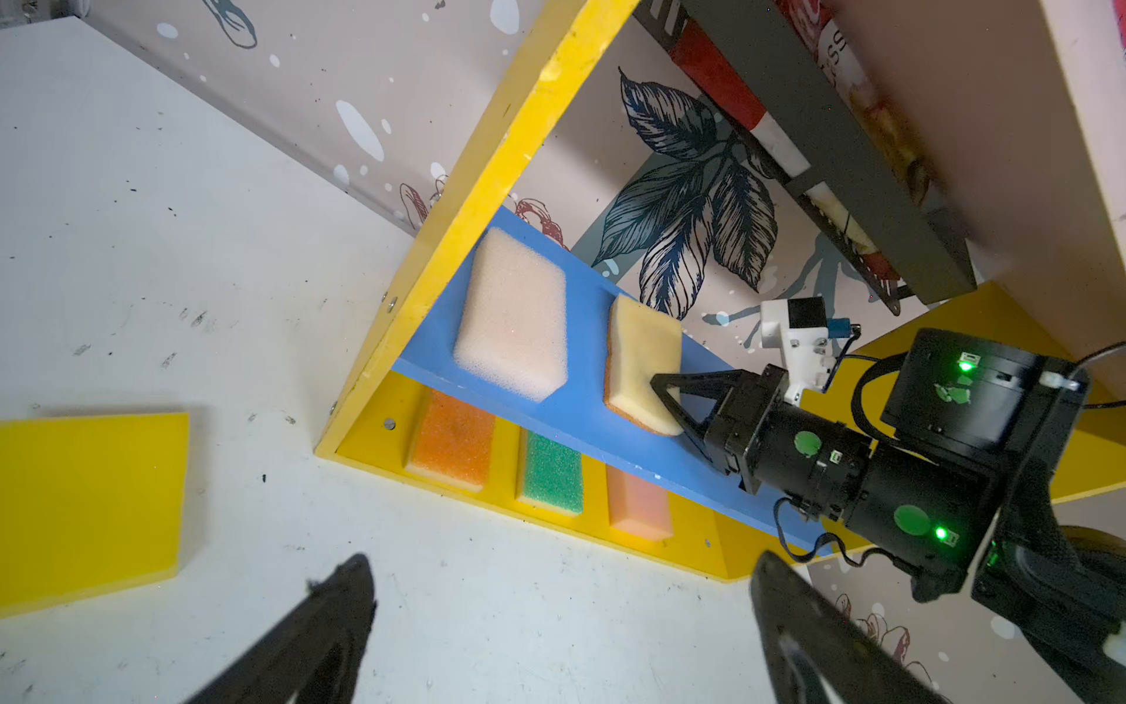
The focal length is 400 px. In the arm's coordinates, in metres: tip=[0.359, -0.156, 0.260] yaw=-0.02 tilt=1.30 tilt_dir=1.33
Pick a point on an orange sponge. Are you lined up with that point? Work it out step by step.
Orange sponge: pixel (451, 448)
Going straight down, the gripper lands at: (296, 679)
Error right in the picture ≈ 0.053 m
Error up in the picture ≈ 0.145 m
Picture right, in the arm's axes = (cos(yaw), sin(yaw)) = (cos(-0.02), sin(-0.02)) = (1.000, -0.020)
Picture up, in the arm's axes = (-sin(yaw), cos(yaw)) = (0.020, 1.000)
Move = error right × picture right + error up × picture up = 0.053 × (1.000, -0.020) + 0.145 × (0.020, 1.000) = (0.056, 0.144) m
Target = tip + move = (0.359, -0.156) + (0.056, 0.144) = (0.415, -0.012) m
Length of the move = √(0.056² + 0.144²) = 0.155 m
Lined up (within 0.02 m)? 0.155 ≥ 0.02, so no
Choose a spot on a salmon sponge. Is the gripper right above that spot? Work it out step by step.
Salmon sponge: pixel (510, 348)
Going straight down, the gripper lands at: (296, 679)
Error right in the picture ≈ 0.025 m
Error up in the picture ≈ 0.140 m
Picture right, in the arm's axes = (cos(yaw), sin(yaw)) = (cos(-0.02), sin(-0.02)) = (1.000, -0.020)
Picture up, in the arm's axes = (-sin(yaw), cos(yaw)) = (0.020, 1.000)
Move = error right × picture right + error up × picture up = 0.025 × (1.000, -0.020) + 0.140 × (0.020, 1.000) = (0.028, 0.140) m
Target = tip + move = (0.359, -0.156) + (0.028, 0.140) = (0.387, -0.016) m
Length of the move = √(0.028² + 0.140²) = 0.143 m
Lined up (within 0.02 m)? 0.143 ≥ 0.02, so no
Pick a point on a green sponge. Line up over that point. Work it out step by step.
Green sponge: pixel (549, 485)
Going straight down, the gripper lands at: (296, 679)
Error right in the picture ≈ 0.157 m
Error up in the picture ≈ 0.143 m
Picture right, in the arm's axes = (cos(yaw), sin(yaw)) = (cos(-0.02), sin(-0.02)) = (1.000, -0.020)
Picture up, in the arm's axes = (-sin(yaw), cos(yaw)) = (0.020, 1.000)
Move = error right × picture right + error up × picture up = 0.157 × (1.000, -0.020) + 0.143 × (0.020, 1.000) = (0.160, 0.140) m
Target = tip + move = (0.359, -0.156) + (0.160, 0.140) = (0.519, -0.016) m
Length of the move = √(0.160² + 0.140²) = 0.213 m
Lined up to begin with (within 0.02 m)? 0.213 ≥ 0.02, so no
